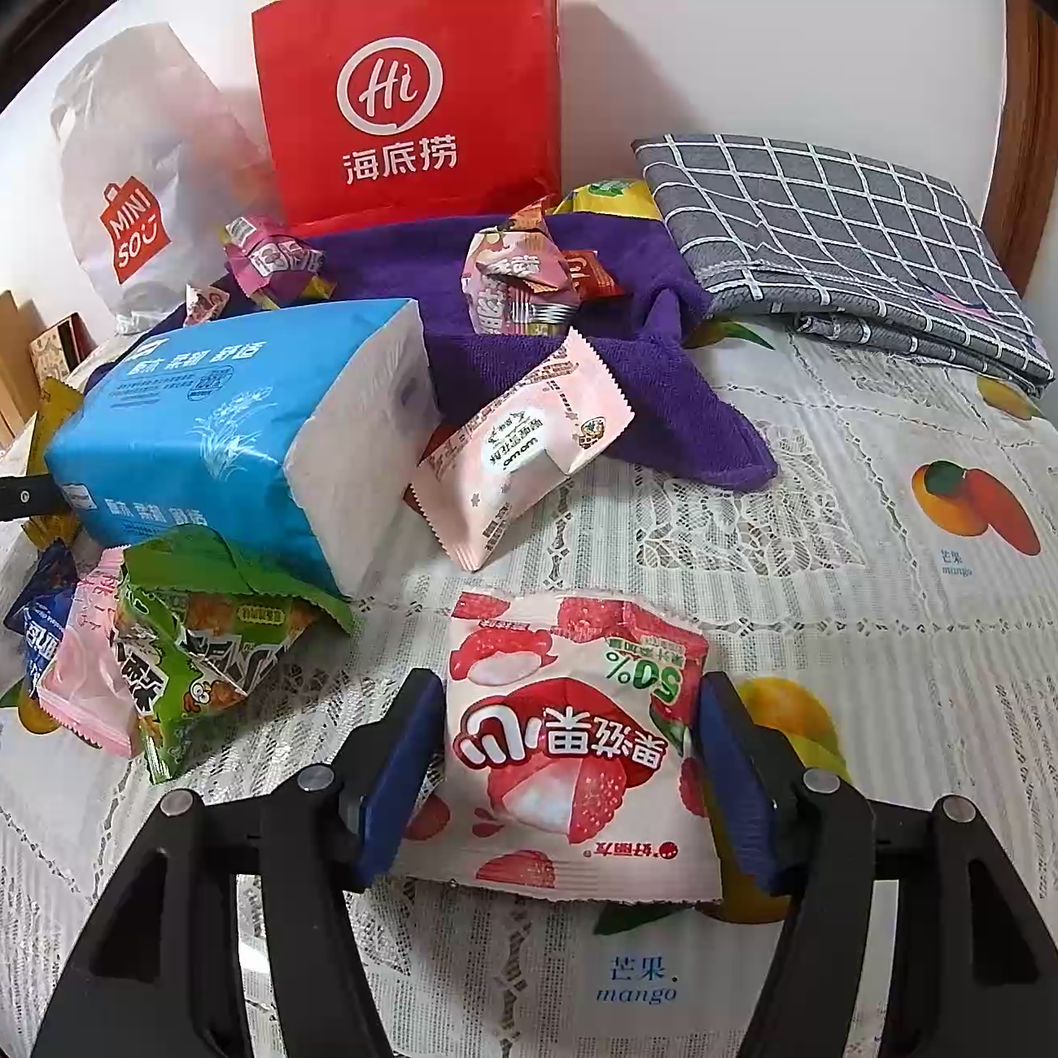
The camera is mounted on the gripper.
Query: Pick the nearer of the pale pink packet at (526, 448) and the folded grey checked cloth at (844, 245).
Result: pale pink packet
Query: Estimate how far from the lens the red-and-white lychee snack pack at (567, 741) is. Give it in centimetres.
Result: 9.8
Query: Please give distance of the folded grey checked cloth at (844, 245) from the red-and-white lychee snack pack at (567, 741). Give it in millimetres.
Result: 375
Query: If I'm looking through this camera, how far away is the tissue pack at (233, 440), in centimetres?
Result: 10.3
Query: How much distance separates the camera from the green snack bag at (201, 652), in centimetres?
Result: 9.0
